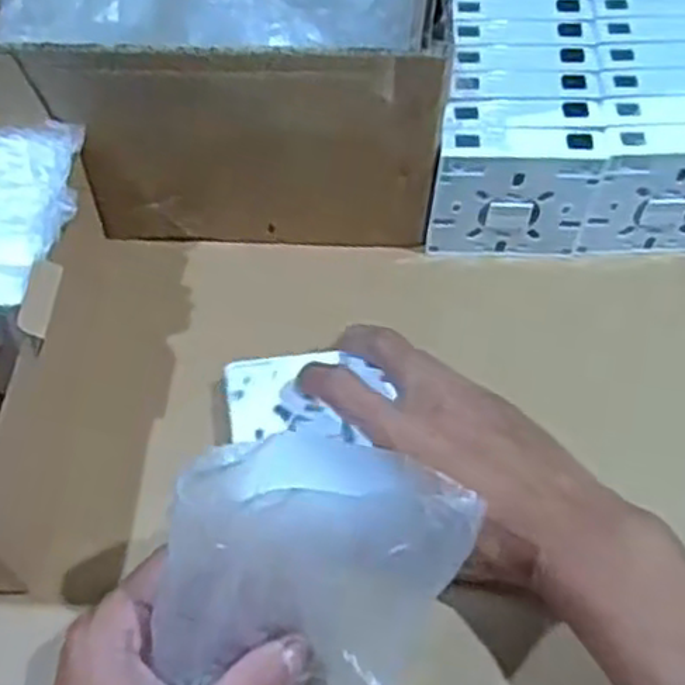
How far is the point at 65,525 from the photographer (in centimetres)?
44.9

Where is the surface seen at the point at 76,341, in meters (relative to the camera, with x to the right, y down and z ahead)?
(-0.148, -0.001, 0.497)

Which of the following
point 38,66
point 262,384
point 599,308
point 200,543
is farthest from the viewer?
point 599,308

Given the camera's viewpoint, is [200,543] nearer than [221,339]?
Yes

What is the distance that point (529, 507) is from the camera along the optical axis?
0.390m

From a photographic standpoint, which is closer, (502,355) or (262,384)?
(262,384)

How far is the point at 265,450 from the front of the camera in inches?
13.35

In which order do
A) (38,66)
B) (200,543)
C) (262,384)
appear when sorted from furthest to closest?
1. (262,384)
2. (38,66)
3. (200,543)

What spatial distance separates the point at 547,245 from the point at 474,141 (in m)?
0.092

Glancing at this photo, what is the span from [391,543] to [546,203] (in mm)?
248

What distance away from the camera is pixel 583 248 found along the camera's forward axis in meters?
0.538

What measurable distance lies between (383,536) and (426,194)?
23.3cm

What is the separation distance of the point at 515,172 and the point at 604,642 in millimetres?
235

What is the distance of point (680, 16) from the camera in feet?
1.732

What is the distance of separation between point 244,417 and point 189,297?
99 millimetres

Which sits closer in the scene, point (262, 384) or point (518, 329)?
point (262, 384)

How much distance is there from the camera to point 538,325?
0.531m

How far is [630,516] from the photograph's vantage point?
39.2 cm

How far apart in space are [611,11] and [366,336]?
0.814 feet

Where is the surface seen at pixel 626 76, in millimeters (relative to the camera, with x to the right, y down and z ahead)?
(156, -147, 503)

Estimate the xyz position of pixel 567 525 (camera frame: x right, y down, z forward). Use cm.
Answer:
(9.3, 7.5, 38.7)

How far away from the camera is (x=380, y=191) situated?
0.502 meters

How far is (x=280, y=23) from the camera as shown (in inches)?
20.20
